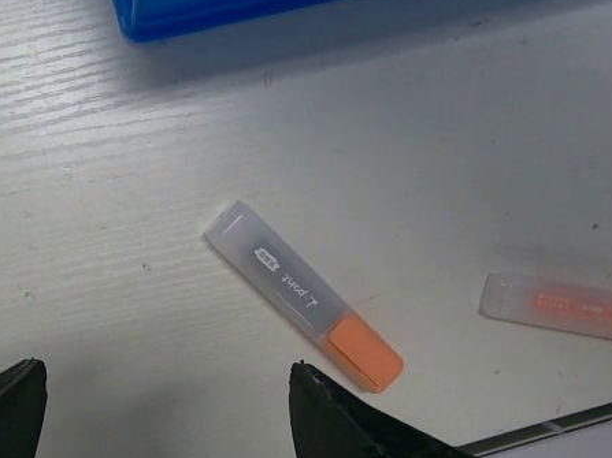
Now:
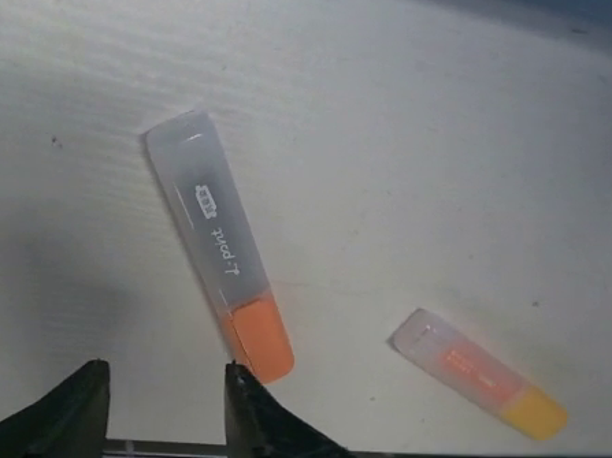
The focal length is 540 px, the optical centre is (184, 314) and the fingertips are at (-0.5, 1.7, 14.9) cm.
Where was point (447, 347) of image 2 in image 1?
[533, 294]
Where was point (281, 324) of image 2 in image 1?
[374, 332]
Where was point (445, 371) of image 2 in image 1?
[544, 316]
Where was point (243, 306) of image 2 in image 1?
[333, 328]
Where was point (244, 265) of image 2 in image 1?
[318, 295]
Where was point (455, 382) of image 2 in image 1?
[559, 323]
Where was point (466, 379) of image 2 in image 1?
[568, 315]
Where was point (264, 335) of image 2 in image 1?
[365, 346]
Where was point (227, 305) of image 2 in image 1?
[321, 332]
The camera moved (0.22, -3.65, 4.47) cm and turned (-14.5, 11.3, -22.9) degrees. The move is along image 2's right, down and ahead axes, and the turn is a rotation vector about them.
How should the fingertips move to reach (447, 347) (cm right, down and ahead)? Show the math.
Same point in image 1: (533, 294)
Lens distortion: small
With the camera's turn undone = (533, 294) rotated by (14.5, -11.3, 22.9) degrees = (410, 273)
Parallax in y = 273 − 347 = -74 px
Pixels from centre = 273 − 314 = -41 px
Depth = (focal length × move down − pixels from centre × move ahead) / parallax = (540 × (-3.65) − (-41) × 4.47) / (-74) = (-1971 − (-183.27)) / (-74) = -1787.73 / (-74) = 24.2 cm
Right of the camera = (x − centre x) × depth / focal length = (447 − 184) × 24.2 / 540 = 11.8 cm
Down from the camera = (y − centre y) × depth / focal length = (347 − 314) × 24.2 / 540 = 1.5 cm
Offset = (right, down, depth) − fingertips = (11.8, 1.5, 24.2) − (-0.5, 1.7, 14.9) = (12.3, -0.2, 9.3) cm
Between the fingers? no
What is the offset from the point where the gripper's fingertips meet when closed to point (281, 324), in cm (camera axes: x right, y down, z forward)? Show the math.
Same point in image 1: (374, 332)
Lens distortion: small
With the camera's turn undone = (374, 332) rotated by (14.5, -11.3, 22.9) degrees = (270, 249)
Parallax in y = 249 − 324 = -75 px
Pixels from centre = 249 − 314 = -65 px
Depth = (focal length × move down − pixels from centre × move ahead) / parallax = (540 × (-3.65) − (-65) × 4.47) / (-75) = (-1971 − (-290.55)) / (-75) = -1680.45 / (-75) = 22.4 cm
Right of the camera = (x − centre x) × depth / focal length = (281 − 184) × 22.4 / 540 = 4.0 cm
Down from the camera = (y − centre y) × depth / focal length = (324 − 314) × 22.4 / 540 = 0.4 cm
Offset = (right, down, depth) − fingertips = (4.0, 0.4, 22.4) − (-0.5, 1.7, 14.9) = (4.5, -1.3, 7.5) cm
Between the fingers? no
